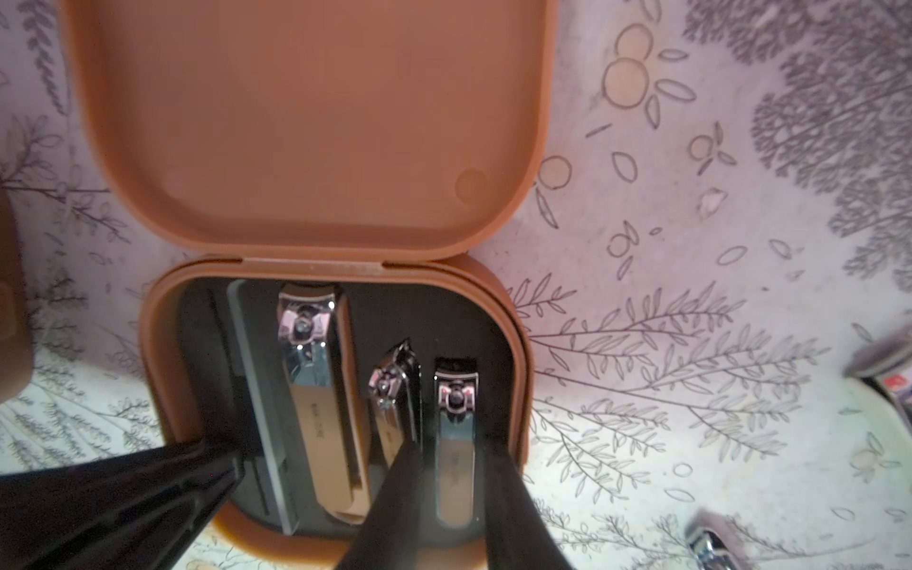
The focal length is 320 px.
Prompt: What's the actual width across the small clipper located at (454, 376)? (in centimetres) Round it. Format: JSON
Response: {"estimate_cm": 1}

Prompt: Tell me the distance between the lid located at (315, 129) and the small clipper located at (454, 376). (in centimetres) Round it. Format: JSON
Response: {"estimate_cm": 7}

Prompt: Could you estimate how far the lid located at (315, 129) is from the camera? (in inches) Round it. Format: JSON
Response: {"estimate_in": 3}

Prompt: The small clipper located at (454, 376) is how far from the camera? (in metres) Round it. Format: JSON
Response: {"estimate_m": 0.09}

